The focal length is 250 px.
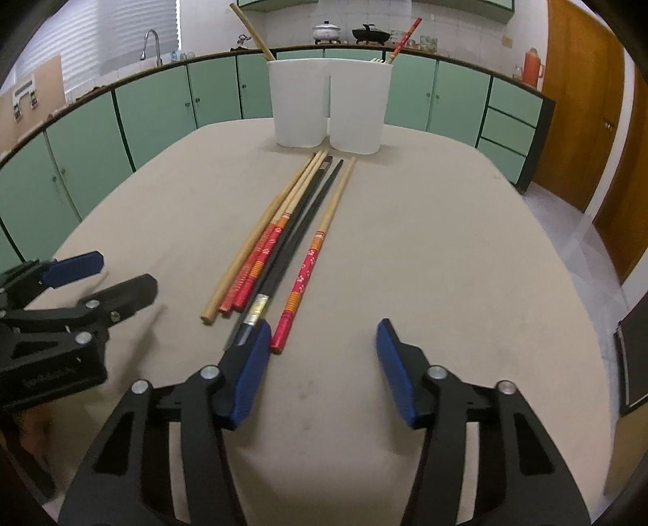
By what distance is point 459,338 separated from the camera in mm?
121

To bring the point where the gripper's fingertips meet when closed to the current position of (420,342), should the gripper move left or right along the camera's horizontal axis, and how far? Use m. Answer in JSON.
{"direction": "right", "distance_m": 0.050}

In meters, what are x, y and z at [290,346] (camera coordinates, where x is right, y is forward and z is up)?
(-0.017, 0.120, -0.041)

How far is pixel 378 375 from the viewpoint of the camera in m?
0.109

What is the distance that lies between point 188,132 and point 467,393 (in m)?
1.720

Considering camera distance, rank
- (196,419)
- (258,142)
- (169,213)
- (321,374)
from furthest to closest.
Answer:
(258,142)
(169,213)
(321,374)
(196,419)

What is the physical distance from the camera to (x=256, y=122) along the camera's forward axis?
16.19 inches

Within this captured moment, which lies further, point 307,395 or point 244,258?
point 244,258

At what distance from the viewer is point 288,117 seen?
0.894ft

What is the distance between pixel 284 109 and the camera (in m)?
0.265

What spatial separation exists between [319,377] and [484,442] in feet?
0.258

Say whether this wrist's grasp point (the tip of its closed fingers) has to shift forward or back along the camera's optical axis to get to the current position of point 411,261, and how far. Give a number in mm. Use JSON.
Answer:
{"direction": "forward", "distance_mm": 32}

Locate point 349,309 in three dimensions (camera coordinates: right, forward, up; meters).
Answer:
(0.013, 0.136, -0.024)

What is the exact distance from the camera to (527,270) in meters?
0.156

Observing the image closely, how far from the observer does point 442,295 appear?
0.466 ft

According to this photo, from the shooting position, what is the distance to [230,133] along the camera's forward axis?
14.54 inches

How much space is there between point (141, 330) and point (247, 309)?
7.3 centimetres

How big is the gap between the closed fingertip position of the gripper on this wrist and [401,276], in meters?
0.060

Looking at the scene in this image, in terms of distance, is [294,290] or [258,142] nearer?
[294,290]

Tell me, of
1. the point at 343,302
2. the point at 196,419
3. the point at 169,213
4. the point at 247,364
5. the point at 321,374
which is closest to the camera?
the point at 196,419

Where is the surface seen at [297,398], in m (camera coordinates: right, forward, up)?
(-0.013, 0.102, -0.061)

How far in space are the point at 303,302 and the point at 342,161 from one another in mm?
193

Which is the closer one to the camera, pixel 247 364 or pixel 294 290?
pixel 247 364

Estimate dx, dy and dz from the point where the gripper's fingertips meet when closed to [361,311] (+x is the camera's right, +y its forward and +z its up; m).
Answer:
(0.019, 0.006, 0.011)

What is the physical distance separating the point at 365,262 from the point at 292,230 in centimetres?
5.9

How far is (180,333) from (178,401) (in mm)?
67

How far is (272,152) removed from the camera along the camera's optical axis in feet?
0.956
